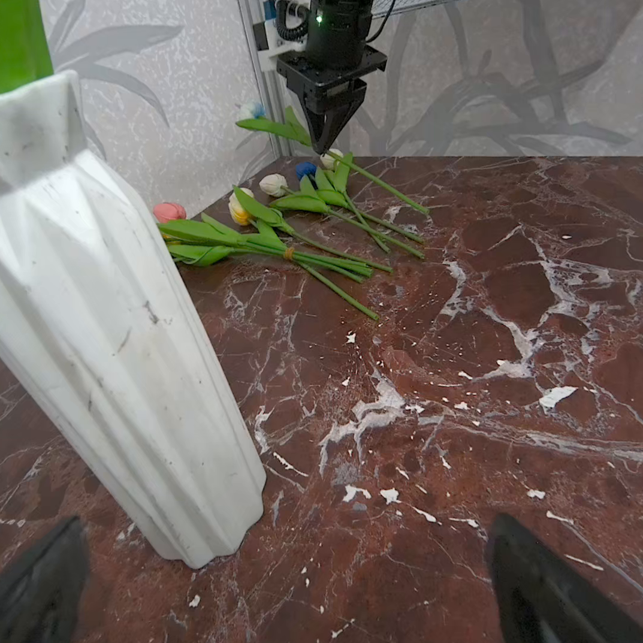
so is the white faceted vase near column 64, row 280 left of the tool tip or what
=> yes
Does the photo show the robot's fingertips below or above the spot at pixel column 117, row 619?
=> above
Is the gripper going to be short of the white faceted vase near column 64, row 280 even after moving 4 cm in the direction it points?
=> yes
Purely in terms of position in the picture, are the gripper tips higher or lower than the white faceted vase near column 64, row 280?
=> lower
